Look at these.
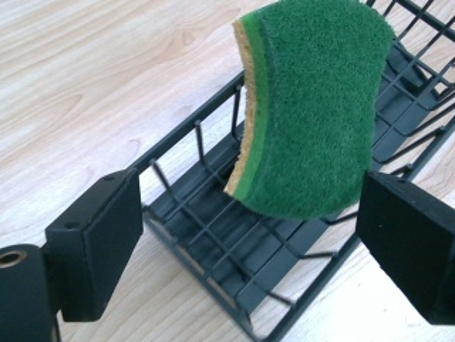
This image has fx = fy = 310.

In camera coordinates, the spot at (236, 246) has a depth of 20 cm.
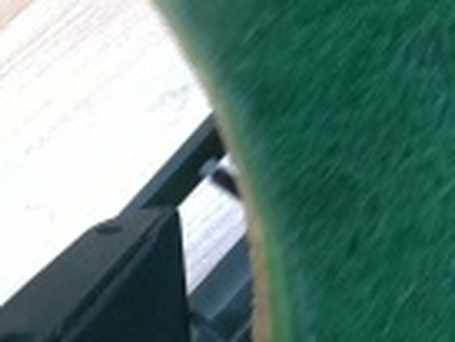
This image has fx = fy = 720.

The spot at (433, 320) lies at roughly 9 cm from the camera.
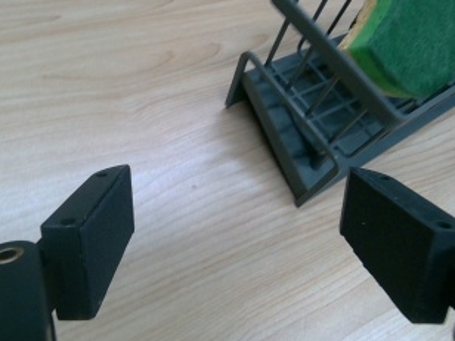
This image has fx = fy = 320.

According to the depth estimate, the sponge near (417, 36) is 18 cm from the camera.
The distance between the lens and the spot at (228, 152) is 23 cm.
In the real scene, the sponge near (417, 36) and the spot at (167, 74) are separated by 16 cm, point to point.
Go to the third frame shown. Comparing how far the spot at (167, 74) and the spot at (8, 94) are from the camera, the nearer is the spot at (8, 94).
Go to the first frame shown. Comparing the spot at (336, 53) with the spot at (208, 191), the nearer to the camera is the spot at (336, 53).
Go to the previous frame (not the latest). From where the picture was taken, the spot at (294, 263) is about 9 cm away.
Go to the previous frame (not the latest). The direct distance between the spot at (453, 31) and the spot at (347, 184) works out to 2 cm.
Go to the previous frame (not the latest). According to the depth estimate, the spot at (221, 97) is 9 cm from the camera.
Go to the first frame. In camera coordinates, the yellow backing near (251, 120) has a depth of 14 cm.
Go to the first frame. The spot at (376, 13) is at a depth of 14 cm.
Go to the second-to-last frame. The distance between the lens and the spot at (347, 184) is 8 cm.
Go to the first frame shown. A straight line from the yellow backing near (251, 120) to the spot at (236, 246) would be 9 cm long.
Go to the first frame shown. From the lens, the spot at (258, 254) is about 20 cm away.
